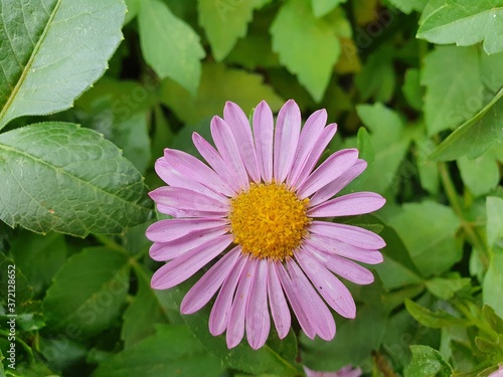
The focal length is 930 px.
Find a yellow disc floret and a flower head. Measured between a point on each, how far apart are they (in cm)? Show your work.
Yellow disc floret: pixel (269, 220), depth ≈ 17.2 cm
Flower head: pixel (264, 225), depth ≈ 17.3 cm
Difference across the image ≈ 0.1 cm
Depth difference = 17.3 - 17.2 = 0.1 cm
Straight-line distance = √(difference across the image² + depth difference²) = √(0.1² + 0.1²) = 0.1 cm
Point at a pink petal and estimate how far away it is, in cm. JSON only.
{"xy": [258, 307], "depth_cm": 17.2}
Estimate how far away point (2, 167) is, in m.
0.172
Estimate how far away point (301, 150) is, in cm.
17.1
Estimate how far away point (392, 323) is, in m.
0.204
